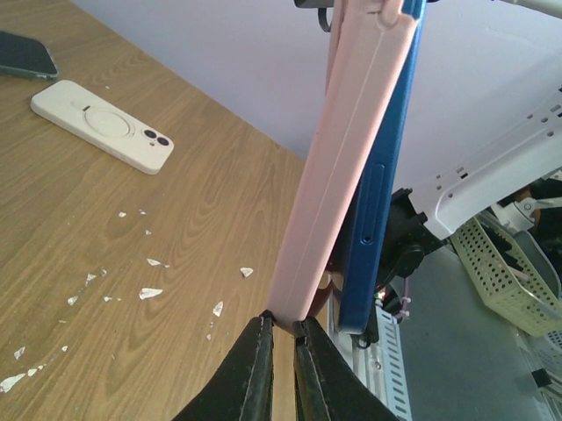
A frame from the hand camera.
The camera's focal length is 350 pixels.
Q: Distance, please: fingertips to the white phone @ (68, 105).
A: 41.3 cm
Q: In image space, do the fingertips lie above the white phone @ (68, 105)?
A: no
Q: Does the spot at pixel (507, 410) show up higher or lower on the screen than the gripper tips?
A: lower
